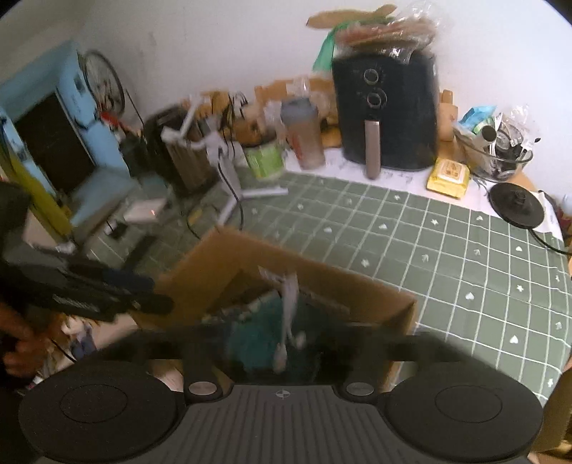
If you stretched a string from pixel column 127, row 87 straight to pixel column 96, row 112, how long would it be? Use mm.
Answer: approx 523 mm
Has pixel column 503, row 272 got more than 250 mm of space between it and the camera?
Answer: yes
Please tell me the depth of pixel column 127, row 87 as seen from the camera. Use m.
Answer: I'd say 1.607 m.
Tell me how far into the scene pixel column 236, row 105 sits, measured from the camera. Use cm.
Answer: Somewhere near 98.7 cm.
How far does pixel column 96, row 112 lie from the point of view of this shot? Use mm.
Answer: Somewhere near 1810 mm.
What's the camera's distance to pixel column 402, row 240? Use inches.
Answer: Depth: 18.1 in.
